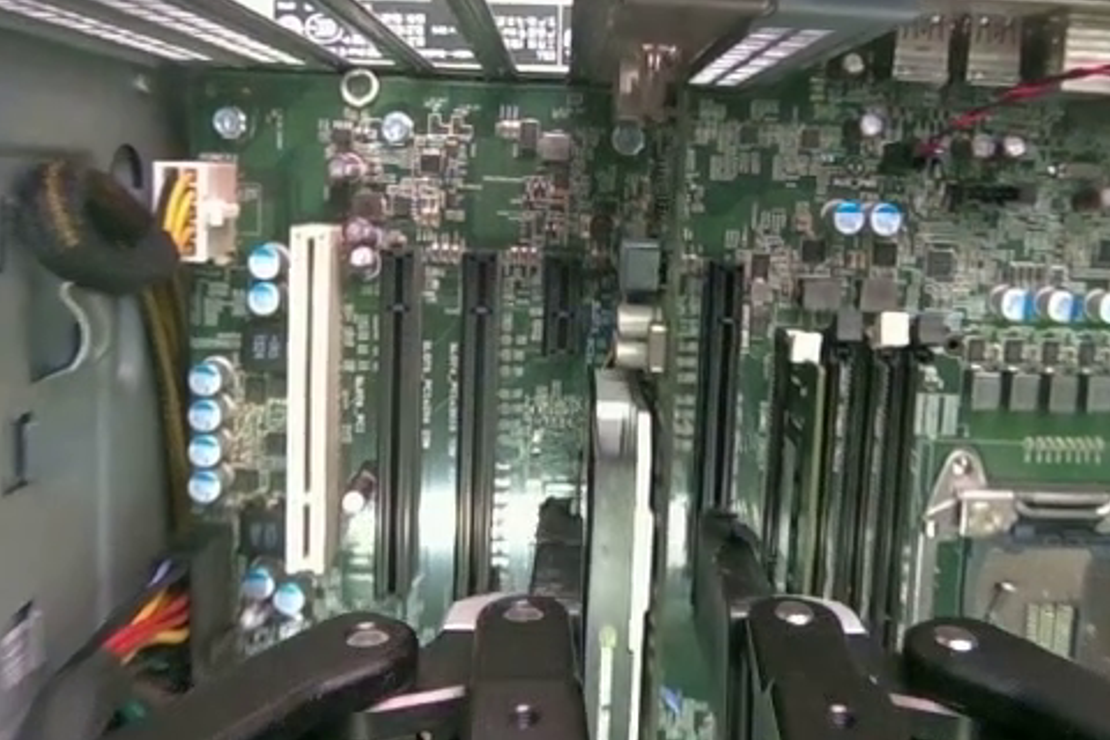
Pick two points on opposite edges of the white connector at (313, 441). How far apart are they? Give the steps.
Actual size: about 8.6 cm
Edges: (312, 572), (316, 225)
Size in the image = sqrt((316 - 312)^2 + (572 - 225)^2) = 347 px
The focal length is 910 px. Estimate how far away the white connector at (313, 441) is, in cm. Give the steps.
Depth = focal length * actual size / size in the image = 910 * 8.6 / 347 = 22.6 cm
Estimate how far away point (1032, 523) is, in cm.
24.2
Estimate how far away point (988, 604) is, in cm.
24.4
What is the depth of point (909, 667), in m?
0.10
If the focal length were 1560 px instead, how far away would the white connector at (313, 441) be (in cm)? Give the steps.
Depth = focal length * actual size / size in the image = 1560 * 8.6 / 347 = 38.7 cm
